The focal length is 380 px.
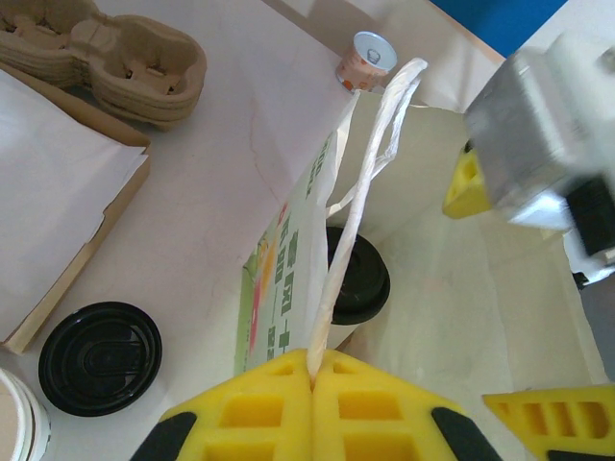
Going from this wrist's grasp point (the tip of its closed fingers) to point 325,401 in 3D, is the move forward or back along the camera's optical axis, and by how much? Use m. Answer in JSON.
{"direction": "back", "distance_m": 0.027}

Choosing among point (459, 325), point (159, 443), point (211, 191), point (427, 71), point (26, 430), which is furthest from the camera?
point (427, 71)

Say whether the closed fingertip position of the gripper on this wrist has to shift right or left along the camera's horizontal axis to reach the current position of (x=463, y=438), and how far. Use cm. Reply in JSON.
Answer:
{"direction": "right", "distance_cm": 2.2}

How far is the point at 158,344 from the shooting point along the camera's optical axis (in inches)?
12.66

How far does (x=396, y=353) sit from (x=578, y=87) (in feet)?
0.874

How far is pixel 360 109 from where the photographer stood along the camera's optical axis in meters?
0.200

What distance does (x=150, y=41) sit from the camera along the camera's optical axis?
40.6 centimetres

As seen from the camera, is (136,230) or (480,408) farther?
(136,230)

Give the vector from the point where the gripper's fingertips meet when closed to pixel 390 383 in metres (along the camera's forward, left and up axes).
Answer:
(-0.020, -0.014, 0.005)

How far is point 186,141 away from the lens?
448 mm

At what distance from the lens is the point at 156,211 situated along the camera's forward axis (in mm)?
397

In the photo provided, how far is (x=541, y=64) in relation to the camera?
90 millimetres

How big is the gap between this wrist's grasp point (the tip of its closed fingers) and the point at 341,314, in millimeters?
181

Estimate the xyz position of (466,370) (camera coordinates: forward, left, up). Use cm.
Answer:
(24.3, -10.2, -9.1)

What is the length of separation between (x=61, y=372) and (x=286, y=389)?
30.7 centimetres

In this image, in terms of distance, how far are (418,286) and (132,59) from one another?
0.384m

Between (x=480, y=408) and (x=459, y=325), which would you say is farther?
(x=459, y=325)

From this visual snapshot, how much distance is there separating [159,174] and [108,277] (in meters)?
0.126

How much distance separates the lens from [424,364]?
0.280 m

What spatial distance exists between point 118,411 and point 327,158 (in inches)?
11.09

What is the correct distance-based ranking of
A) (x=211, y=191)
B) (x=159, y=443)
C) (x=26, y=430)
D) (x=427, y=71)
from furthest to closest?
(x=427, y=71) → (x=211, y=191) → (x=26, y=430) → (x=159, y=443)

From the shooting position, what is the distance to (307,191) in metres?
0.199

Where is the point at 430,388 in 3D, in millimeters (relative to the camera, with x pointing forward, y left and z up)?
(268, -87, -113)

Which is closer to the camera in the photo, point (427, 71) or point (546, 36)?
point (546, 36)

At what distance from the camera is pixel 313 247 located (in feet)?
0.499

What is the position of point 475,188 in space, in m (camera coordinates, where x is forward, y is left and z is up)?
(0.192, -0.085, 0.021)

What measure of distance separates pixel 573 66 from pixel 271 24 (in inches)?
23.78
